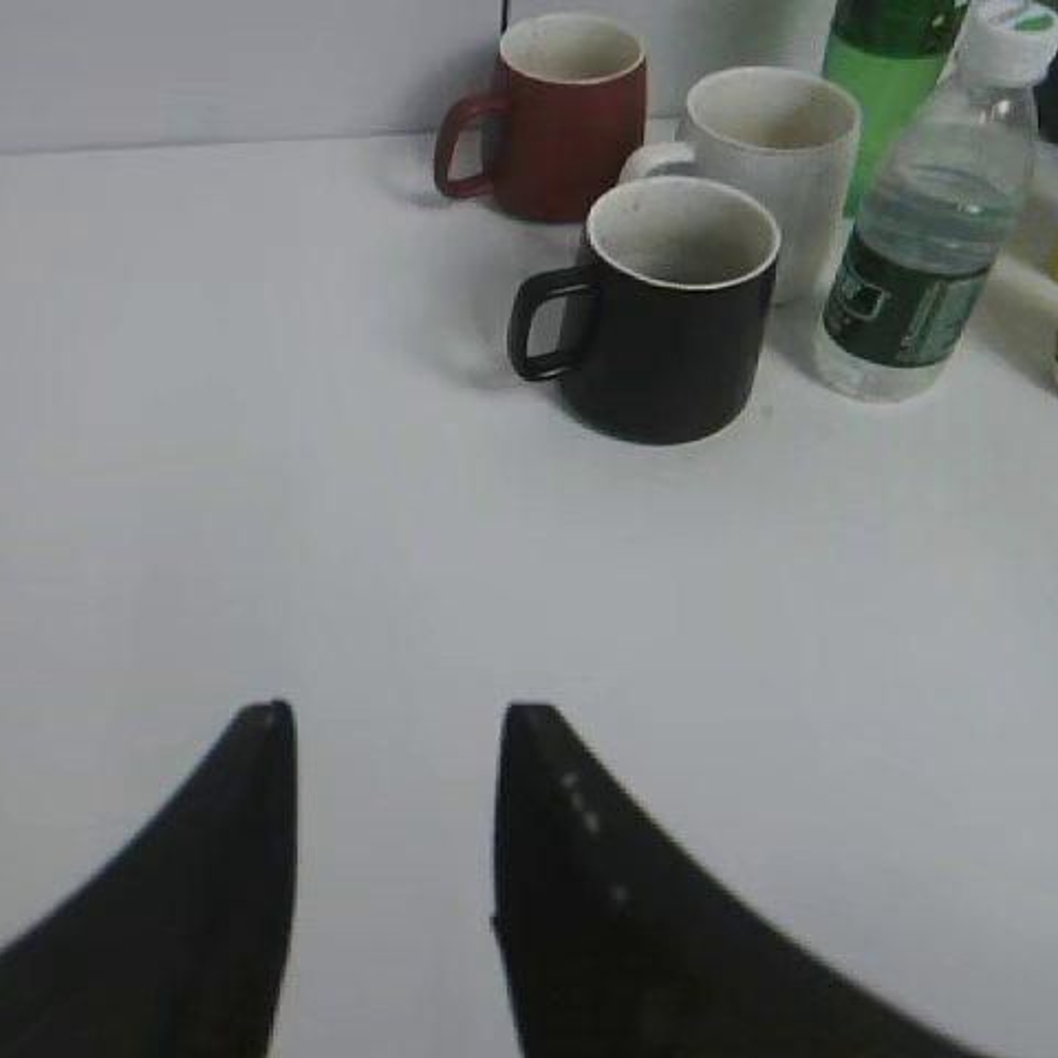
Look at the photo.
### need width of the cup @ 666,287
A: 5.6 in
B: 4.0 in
B

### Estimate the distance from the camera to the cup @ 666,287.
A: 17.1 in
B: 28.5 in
A

